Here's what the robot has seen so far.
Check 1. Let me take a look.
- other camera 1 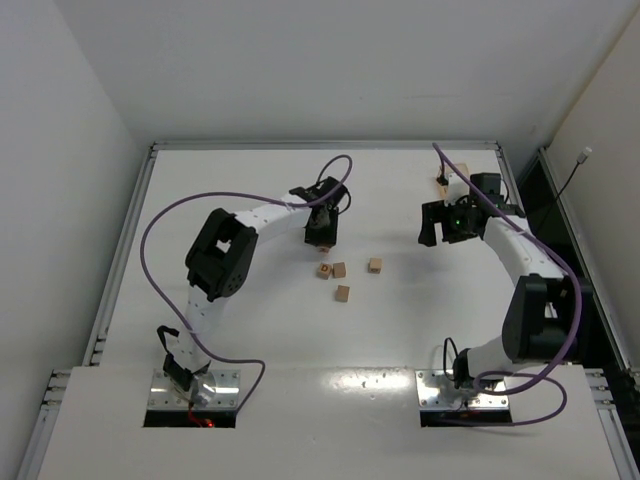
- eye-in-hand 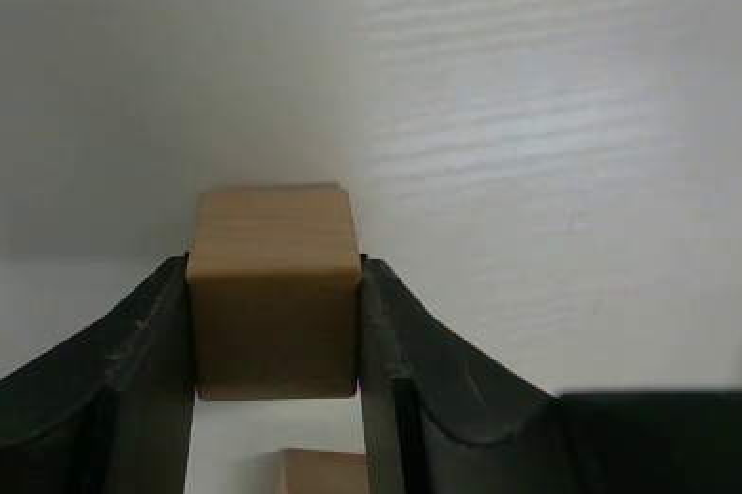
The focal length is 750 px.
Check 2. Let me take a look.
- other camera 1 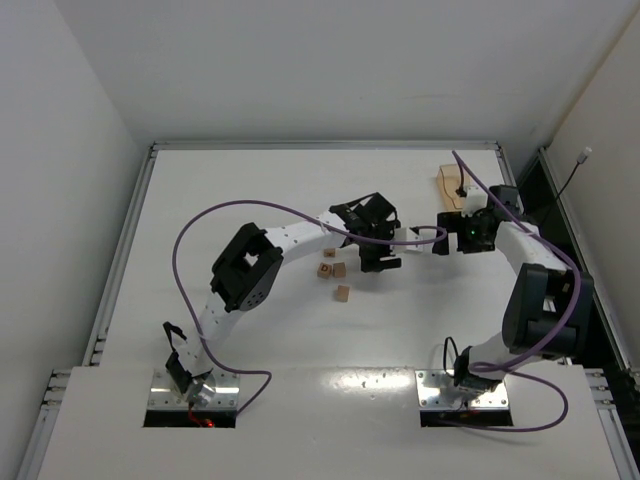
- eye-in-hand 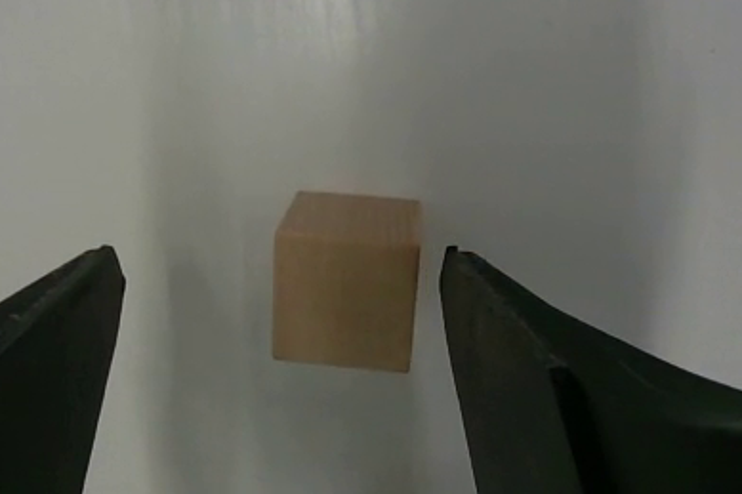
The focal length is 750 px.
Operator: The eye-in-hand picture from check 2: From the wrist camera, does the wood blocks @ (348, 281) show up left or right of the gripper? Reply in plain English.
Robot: To center on the wood blocks @ (348, 281), the arm must translate right.
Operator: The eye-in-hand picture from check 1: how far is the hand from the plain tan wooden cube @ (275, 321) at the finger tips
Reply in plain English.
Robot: The separation between the fingertips and the plain tan wooden cube @ (275, 321) measures 2.3 cm.
